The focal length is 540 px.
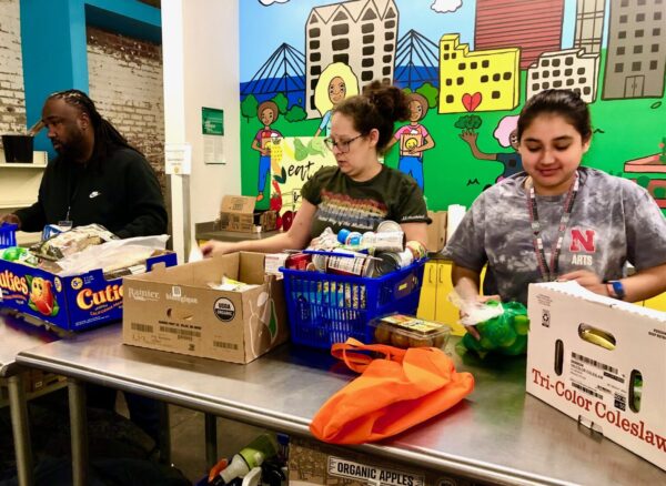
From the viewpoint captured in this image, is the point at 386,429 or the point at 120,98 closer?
the point at 386,429

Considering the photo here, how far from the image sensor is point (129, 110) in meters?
5.50

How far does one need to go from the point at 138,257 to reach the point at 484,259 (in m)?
1.14

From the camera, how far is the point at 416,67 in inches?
147

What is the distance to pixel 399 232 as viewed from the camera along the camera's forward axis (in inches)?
57.1

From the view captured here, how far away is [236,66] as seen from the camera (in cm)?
436

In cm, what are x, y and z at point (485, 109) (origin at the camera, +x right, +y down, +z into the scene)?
(101, -88, 355)

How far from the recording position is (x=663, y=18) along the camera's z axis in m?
3.03

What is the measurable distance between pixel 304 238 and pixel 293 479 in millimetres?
1065

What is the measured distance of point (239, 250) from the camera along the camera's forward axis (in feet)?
6.27

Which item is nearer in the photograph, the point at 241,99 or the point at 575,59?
the point at 575,59

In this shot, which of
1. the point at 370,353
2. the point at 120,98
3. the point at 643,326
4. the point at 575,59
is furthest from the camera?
the point at 120,98

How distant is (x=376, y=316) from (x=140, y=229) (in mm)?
1386

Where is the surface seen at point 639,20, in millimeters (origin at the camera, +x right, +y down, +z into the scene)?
(1764, -1279, 3098)

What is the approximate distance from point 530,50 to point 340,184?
6.92 ft

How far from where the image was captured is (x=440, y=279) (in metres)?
3.22

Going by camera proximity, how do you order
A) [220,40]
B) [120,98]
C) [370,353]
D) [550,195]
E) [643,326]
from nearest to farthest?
[643,326]
[370,353]
[550,195]
[220,40]
[120,98]

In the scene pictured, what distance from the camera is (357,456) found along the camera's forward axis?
1143 mm

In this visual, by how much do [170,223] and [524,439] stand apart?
4.49m

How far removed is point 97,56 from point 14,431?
4.51m

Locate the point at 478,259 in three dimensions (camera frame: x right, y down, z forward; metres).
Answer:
(0.47, 0.05, 1.72)

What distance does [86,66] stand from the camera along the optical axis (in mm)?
4523

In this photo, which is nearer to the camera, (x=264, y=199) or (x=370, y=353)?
(x=370, y=353)
